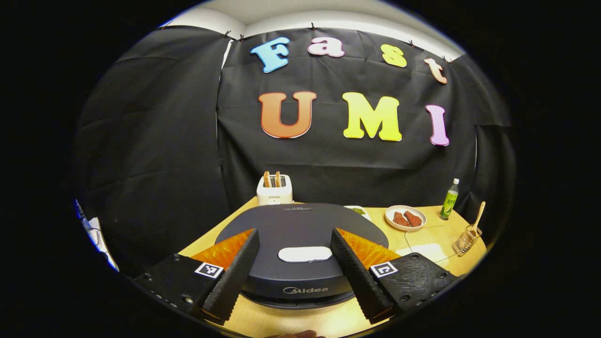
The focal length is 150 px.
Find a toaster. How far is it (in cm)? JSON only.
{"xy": [274, 189], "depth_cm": 45.5}
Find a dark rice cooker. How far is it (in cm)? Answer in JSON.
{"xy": [300, 281], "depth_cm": 8.8}
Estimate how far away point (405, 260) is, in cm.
6.3
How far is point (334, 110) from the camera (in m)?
0.67
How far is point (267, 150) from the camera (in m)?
0.74
